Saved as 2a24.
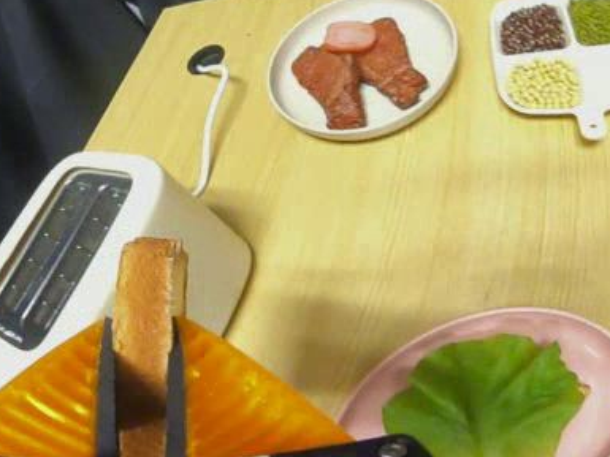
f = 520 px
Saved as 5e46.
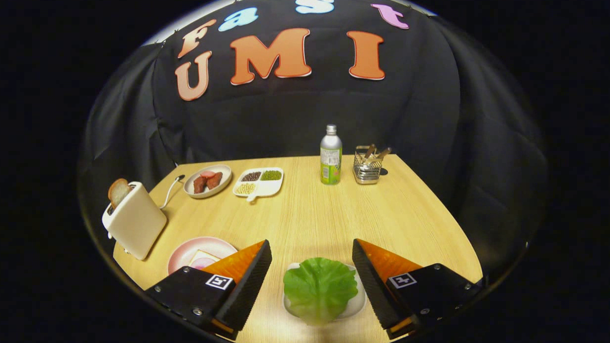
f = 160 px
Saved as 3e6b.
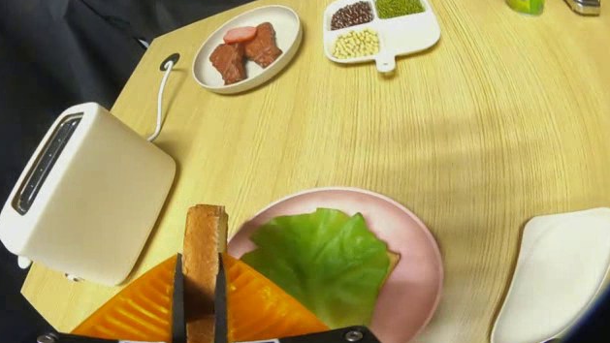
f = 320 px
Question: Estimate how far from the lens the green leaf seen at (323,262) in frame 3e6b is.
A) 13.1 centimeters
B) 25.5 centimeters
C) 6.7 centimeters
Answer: B)

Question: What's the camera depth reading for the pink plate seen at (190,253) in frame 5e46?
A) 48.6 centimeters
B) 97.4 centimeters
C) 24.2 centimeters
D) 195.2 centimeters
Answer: C)

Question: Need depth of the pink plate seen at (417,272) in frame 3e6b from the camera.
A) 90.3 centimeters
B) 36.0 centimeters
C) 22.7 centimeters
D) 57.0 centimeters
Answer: C)

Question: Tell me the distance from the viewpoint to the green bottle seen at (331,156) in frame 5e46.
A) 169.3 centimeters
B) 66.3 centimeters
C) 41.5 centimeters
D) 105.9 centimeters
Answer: C)

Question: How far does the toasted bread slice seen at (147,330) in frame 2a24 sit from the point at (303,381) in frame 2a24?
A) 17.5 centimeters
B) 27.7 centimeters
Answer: B)

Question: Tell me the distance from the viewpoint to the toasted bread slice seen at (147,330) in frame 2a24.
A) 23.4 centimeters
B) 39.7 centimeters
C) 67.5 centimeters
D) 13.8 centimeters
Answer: D)

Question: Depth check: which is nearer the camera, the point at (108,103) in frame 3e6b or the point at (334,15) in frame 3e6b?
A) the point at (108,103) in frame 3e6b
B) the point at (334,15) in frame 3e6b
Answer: B)

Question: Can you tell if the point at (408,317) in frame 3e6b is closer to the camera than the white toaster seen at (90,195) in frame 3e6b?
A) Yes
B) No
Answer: A)

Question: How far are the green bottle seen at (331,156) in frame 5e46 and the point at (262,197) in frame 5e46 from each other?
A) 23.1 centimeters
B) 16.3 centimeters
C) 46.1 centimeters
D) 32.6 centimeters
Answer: A)

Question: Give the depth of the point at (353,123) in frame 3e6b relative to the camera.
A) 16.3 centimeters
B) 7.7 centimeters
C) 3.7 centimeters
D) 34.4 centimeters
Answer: D)

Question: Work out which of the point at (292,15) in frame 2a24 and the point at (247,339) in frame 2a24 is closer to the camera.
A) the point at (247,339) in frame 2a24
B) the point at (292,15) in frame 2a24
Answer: A)

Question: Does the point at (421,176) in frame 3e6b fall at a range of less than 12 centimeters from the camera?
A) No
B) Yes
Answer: A)

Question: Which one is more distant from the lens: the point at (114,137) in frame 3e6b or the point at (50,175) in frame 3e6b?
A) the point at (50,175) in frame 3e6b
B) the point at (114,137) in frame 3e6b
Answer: B)

